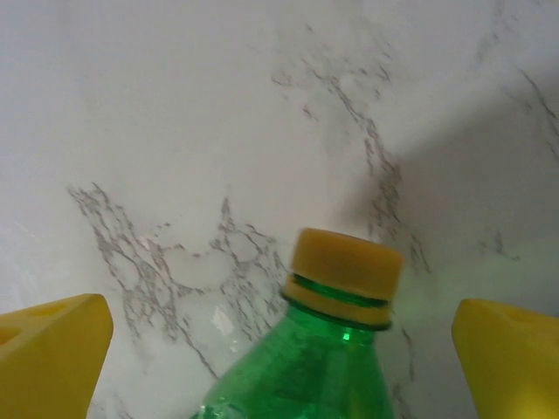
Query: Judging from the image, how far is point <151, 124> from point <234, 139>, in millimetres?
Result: 30 millimetres
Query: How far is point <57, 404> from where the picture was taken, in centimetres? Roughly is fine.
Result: 7 centimetres
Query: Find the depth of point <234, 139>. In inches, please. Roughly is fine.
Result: 5 inches
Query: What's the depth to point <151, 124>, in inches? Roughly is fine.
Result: 5 inches
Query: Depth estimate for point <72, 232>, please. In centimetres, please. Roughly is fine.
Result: 13 centimetres
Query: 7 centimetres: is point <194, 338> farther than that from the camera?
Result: Yes
